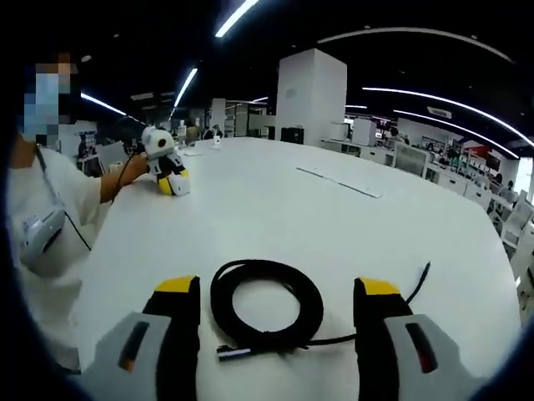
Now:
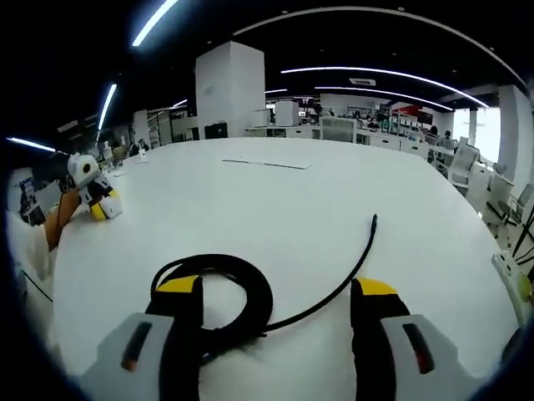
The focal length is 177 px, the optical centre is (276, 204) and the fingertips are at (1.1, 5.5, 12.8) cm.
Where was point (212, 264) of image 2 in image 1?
[273, 271]
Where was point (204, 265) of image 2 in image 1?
[265, 270]
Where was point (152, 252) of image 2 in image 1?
[210, 243]
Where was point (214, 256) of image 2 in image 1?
[276, 264]
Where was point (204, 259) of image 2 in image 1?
[266, 265]
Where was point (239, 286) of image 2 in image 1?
[294, 298]
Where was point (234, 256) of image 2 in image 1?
[294, 268]
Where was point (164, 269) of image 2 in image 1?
[227, 265]
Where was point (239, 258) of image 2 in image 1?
[299, 271]
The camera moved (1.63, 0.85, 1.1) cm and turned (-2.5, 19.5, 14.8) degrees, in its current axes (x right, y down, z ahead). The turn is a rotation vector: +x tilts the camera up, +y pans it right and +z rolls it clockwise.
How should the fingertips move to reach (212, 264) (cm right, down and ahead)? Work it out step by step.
Same point in image 1: (273, 271)
Lens distortion: too large to triangulate
Depth: about 14.8 cm
Right of the camera: about -5.9 cm
Down from the camera: about 5.5 cm
Offset = (right, down, depth) - fingertips = (-5.9, 5.5, 14.8) - (1.1, 5.5, 12.8) = (-7.0, 0.0, 2.0) cm
Between the fingers? no
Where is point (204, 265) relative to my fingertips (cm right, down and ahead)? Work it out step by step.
Same point in image 1: (265, 270)
Lens distortion: too large to triangulate
Depth: about 14.7 cm
Right of the camera: about -6.7 cm
Down from the camera: about 5.7 cm
Offset = (right, down, depth) - fingertips = (-6.7, 5.7, 14.7) - (1.1, 5.5, 12.8) = (-7.8, 0.2, 1.9) cm
Between the fingers? no
